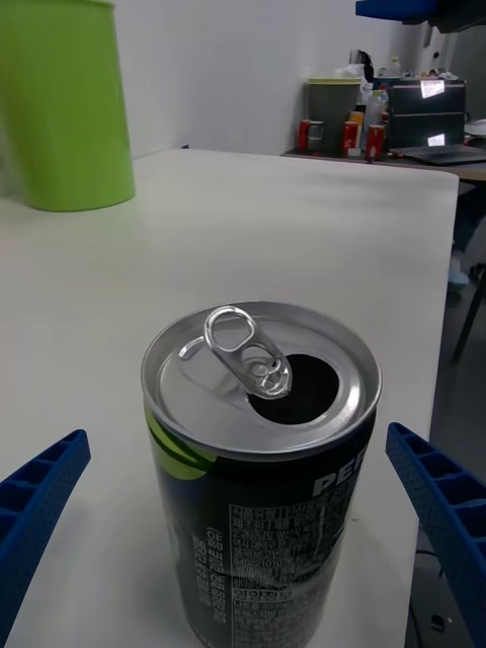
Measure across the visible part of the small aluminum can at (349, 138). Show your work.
Physical span ≈ 10.7 cm
Edge pixels: (348, 152), (351, 121)
Apparent span = √((351 - 348)² + (152 - 121)²) = 31 px
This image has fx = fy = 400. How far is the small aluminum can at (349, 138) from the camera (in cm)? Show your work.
Depth = focal length · physical span / apparent span = 400 · 10.7 / 31 = 138.1 cm
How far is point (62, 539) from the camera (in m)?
0.16
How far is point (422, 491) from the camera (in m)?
0.11
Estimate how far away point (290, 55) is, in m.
1.29
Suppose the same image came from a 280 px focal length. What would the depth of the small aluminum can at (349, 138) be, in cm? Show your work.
Depth = focal length · physical span / apparent span = 280 · 10.7 / 31 = 96.6 cm
